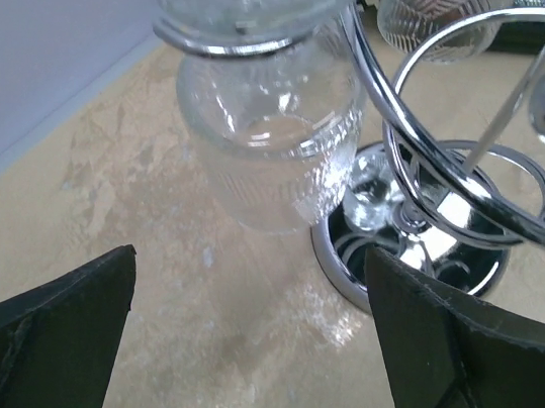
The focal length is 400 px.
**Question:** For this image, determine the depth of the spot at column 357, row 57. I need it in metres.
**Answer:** That's 0.097 metres.

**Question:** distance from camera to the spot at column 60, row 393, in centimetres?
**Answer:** 9.5 centimetres or so.

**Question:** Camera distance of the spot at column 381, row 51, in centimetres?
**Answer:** Close to 38.2 centimetres.

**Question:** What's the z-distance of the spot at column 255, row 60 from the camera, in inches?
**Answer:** Around 3.5 inches.

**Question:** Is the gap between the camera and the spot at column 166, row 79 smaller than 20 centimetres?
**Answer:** no

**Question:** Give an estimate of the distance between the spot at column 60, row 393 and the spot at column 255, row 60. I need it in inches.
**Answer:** Around 3.6 inches.

